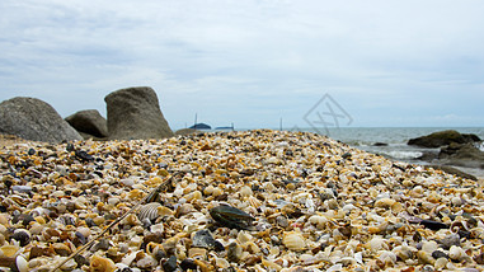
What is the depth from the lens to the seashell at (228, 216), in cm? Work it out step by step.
Edges: (208, 209), (252, 225)
Real span across the line of sight ~ 4.1 cm
Apparent span = sqrt((252 - 208)**2 + (225 - 209)**2) = 47 px
Focal length ~ 410 px
Distance from the camera = focal length * real span / apparent span = 410 * 4.1 / 47 = 35.8 cm
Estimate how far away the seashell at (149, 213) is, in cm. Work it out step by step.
Edges: (137, 214), (159, 214)
Real span across the line of sight ~ 2.0 cm
Apparent span = 159 - 137 = 22 px
Distance from the camera = focal length * real span / apparent span = 410 * 2.0 / 22 = 37.3 cm
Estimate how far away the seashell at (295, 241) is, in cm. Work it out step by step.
Edges: (282, 241), (305, 241)
Real span across the line of sight ~ 1.9 cm
Apparent span = 305 - 282 = 23 px
Distance from the camera = focal length * real span / apparent span = 410 * 1.9 / 23 = 33.9 cm
